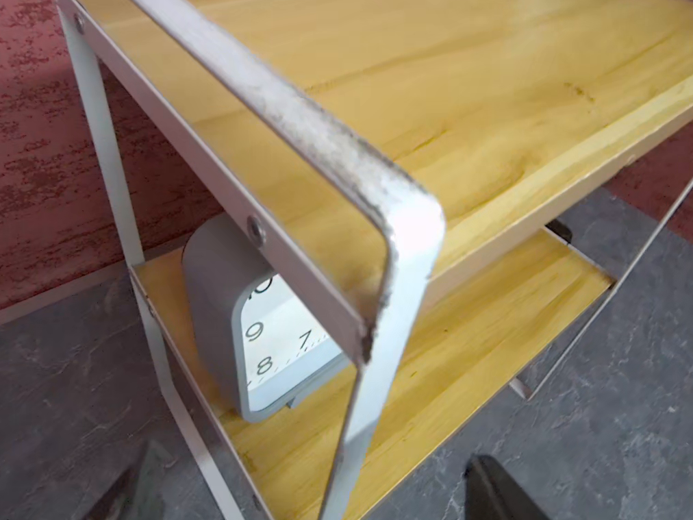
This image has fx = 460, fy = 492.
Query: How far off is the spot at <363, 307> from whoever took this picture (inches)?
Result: About 4 inches.
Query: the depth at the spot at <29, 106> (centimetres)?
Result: Somewhere near 37 centimetres.
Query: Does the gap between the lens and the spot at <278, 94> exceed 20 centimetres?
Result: no
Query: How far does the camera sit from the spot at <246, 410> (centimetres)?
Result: About 24 centimetres from the camera.
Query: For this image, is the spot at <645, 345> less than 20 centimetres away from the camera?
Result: no
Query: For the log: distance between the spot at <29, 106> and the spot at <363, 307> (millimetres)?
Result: My estimate is 410 millimetres.
